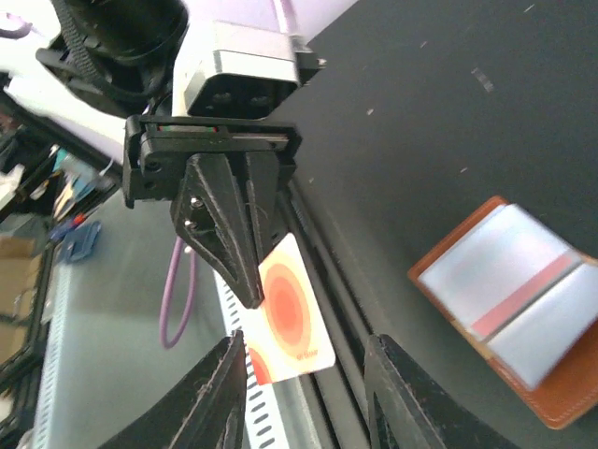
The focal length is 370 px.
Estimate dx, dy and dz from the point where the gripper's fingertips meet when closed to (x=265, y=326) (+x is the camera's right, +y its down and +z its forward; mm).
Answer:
(-17, 17, 86)

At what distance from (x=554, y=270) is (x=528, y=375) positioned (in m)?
0.089

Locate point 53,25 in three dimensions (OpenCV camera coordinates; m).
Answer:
(-0.191, -0.158, 0.286)

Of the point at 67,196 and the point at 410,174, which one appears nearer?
the point at 410,174

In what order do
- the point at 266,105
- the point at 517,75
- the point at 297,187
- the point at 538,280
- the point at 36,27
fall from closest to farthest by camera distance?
1. the point at 266,105
2. the point at 538,280
3. the point at 36,27
4. the point at 517,75
5. the point at 297,187

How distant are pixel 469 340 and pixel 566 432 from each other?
0.248 ft

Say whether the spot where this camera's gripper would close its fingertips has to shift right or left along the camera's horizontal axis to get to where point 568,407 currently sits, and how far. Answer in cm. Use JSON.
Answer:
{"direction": "right", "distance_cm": 15.6}

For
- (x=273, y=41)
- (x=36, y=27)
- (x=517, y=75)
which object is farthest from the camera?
(x=517, y=75)

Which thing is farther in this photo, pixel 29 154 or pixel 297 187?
pixel 29 154

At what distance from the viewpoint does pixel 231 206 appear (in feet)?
0.597

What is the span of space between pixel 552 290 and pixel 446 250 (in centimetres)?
8.4

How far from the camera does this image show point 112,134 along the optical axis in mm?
403

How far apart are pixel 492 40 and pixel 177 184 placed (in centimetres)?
39.6

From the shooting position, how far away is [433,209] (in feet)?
1.152

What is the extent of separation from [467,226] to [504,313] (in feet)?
0.269

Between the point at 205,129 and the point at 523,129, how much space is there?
0.299 meters

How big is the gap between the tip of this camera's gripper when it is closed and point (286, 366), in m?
0.079

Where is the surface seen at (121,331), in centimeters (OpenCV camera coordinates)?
(-25.6, 15.6, 53.4)

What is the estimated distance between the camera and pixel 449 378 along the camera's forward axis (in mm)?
278

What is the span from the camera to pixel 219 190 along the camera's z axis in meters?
0.181

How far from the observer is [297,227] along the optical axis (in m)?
0.438

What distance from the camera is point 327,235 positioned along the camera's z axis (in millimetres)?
408

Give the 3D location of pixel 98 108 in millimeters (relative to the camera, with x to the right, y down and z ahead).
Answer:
(-154, -92, 284)

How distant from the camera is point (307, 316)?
0.483 feet

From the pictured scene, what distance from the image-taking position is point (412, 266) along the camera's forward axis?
1.104 ft

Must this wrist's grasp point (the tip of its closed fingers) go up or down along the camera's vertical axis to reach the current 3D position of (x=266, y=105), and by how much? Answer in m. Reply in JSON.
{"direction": "up", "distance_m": 0.090}

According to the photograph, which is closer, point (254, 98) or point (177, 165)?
point (254, 98)
